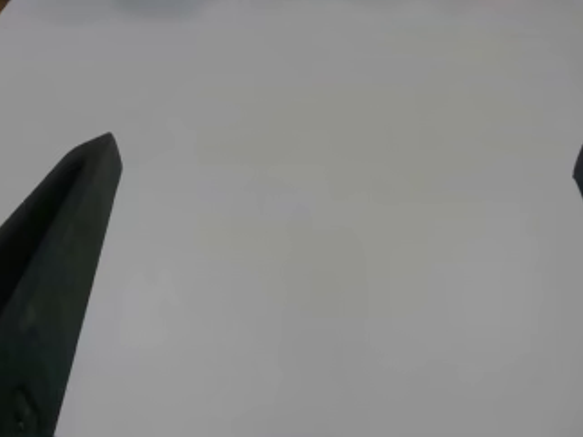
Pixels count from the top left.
Along the viewing direction, how far away is point (466, 394)? Measure in centimetres. Format: JSON
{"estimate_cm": 23.6}
Would point (551, 405) be more than 14 cm from the camera in this shot? Format: JSON
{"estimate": true}
How far into the scene is point (334, 150), counting from the camera? Measure in centimetres. Format: JSON
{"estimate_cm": 33.8}
Figure out the depth difference between point (284, 13) and the closer point (421, 324)
Measure in centimetres. Format: JSON
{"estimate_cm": 19.0}
Please report the distance between the lens and point (331, 210). Measure in centimetres. Format: JSON
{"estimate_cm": 30.6}
